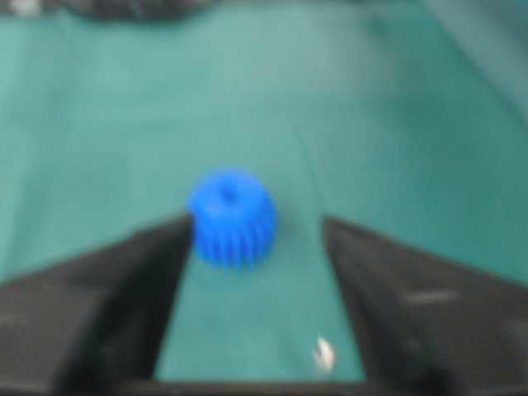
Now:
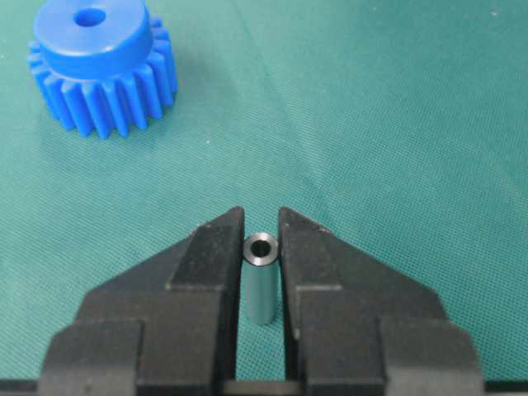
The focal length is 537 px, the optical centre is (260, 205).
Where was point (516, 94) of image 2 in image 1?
[504, 263]
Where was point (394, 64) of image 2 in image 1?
[421, 232]
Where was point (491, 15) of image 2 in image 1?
[492, 202]
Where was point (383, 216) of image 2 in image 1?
hidden
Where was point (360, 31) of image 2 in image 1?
[399, 206]
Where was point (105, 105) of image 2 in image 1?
[230, 244]
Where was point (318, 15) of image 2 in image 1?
[370, 190]
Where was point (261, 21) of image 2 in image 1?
[331, 191]
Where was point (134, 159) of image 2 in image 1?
[244, 280]
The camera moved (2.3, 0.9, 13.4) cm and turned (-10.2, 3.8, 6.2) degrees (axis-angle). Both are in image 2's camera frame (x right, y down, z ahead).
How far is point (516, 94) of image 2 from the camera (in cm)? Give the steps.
Same point in image 1: (504, 263)
Lens distortion: small
Corrected for the turn = (504, 263) rotated by (10.2, -3.8, -6.2) degrees = (462, 143)
Shift in x = 462 - 516 = -54 px
Pixels from centre = 462 - 260 = 202 px
Depth = (focal length × move right - pixels from centre × move ahead) / shift = (537 × 2.3 - 202 × 13.4) / (-54) = (1235.1 - 2706.8) / (-54) = -1471.7 / (-54) = 27.3 cm
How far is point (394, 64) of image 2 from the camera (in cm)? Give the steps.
Same point in image 1: (421, 232)
Lens distortion: small
Corrected for the turn = (421, 232) rotated by (10.2, -3.8, -6.2) degrees = (381, 121)
Shift in y = 121 - 64 = 57 px
Pixels from centre = 121 - 205 = -84 px
Depth = (focal length × move down - pixels from centre × move ahead) / shift = (537 × 0.9 - (-84) × 13.4) / 57 = (483.3 - (-1125.6)) / 57 = 1608.9 / 57 = 28.2 cm
